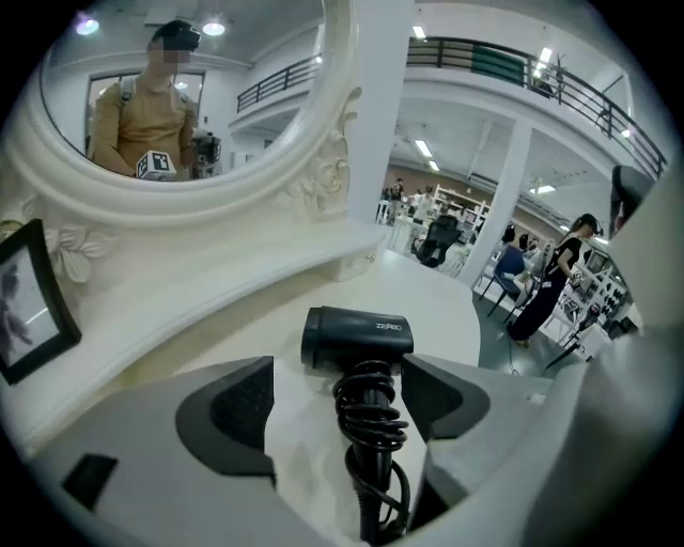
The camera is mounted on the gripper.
[INFO] the point at (331, 375) vs the point at (351, 233) nearer camera: point at (331, 375)
[INFO] the point at (267, 198) camera range (millimetres): 246
[INFO] the point at (384, 290) camera depth (millimetres): 359
[INFO] distance from camera to the point at (296, 347) (millimetres): 210
[INFO] depth at the point at (451, 284) (millimetres): 432
[INFO] depth of the point at (338, 198) (millimetres): 381
[INFO] 3D distance between the point at (451, 284) and the point at (331, 375) (millimetres): 435
[INFO] Euclidean the point at (267, 198)–the point at (351, 233) (millimetres): 190
